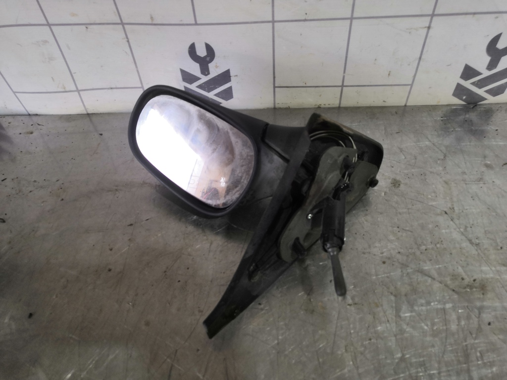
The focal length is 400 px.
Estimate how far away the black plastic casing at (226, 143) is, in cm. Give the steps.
Endpoints: (128, 130), (281, 177)
Real size ≈ 19.6 cm
Size in the image = √((281 - 128)² + (177 - 130)²) = 160 px
Depth = focal length · real size / size in the image = 400 · 19.6 / 160 = 49.0 cm
